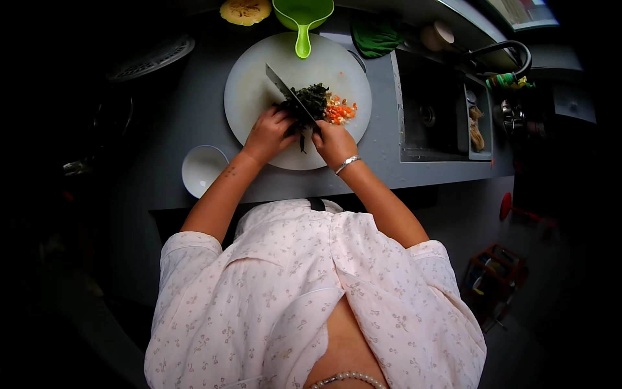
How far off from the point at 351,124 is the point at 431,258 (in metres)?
0.368

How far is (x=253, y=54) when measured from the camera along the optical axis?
0.407m

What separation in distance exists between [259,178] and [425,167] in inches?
20.56

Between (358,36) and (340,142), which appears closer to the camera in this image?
(340,142)

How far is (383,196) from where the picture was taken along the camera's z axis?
1.096ft

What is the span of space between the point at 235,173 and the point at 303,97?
0.761 feet

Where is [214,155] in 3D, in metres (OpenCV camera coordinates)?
(-0.215, -0.088, 0.455)

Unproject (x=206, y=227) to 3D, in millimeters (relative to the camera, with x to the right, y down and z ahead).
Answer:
(-160, 61, 305)

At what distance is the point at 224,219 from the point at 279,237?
0.150 meters

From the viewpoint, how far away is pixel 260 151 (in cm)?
38.7

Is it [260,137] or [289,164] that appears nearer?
[260,137]

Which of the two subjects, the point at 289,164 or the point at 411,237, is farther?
the point at 289,164

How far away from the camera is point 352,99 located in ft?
1.534

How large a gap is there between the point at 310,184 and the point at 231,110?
0.274 m

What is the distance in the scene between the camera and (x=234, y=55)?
426mm

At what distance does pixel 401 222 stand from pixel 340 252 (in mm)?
142

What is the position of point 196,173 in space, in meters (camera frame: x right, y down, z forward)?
(-0.252, -0.042, 0.427)

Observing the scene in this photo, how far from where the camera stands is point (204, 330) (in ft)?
0.443

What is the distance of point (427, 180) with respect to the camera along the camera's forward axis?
57.7 cm

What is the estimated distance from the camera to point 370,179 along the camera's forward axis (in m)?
0.347

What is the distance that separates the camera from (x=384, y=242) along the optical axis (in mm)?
241
